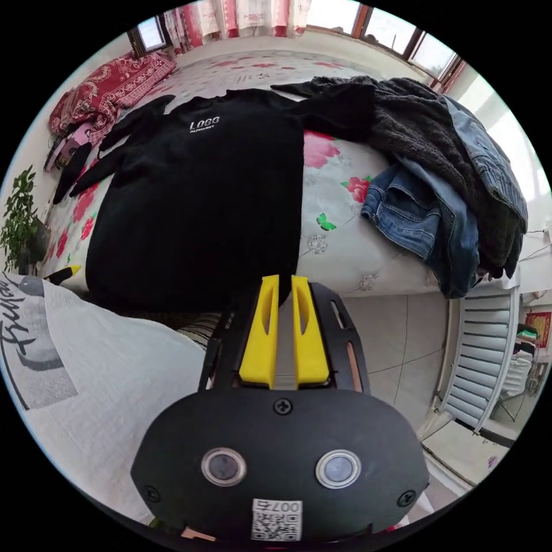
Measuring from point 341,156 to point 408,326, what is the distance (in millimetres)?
1589

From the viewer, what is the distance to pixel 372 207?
0.266 m

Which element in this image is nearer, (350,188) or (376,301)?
(350,188)

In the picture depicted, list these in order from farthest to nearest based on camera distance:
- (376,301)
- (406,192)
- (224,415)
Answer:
(376,301)
(406,192)
(224,415)

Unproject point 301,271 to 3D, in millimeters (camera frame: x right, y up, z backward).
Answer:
(43, 17, -278)

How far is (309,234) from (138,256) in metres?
0.357

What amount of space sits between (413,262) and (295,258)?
28.2 centimetres

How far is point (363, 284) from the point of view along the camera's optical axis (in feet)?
0.977

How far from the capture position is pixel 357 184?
1.005 feet

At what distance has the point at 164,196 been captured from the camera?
282 mm

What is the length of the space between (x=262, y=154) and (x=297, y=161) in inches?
3.14

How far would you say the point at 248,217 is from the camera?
284 mm

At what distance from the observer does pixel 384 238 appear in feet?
0.947

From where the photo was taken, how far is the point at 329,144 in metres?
0.320

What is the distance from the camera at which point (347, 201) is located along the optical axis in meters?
0.299

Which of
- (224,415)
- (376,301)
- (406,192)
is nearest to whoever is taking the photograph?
(224,415)

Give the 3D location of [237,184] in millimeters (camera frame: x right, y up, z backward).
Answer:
(-78, 194, -286)

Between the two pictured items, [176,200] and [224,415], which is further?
[176,200]

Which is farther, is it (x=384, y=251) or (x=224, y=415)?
(x=384, y=251)

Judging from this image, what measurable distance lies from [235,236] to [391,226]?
0.317 m

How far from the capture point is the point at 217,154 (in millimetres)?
289

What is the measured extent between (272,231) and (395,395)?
6.238 ft

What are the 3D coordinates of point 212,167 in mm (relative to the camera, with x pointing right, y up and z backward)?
(-141, 249, -286)
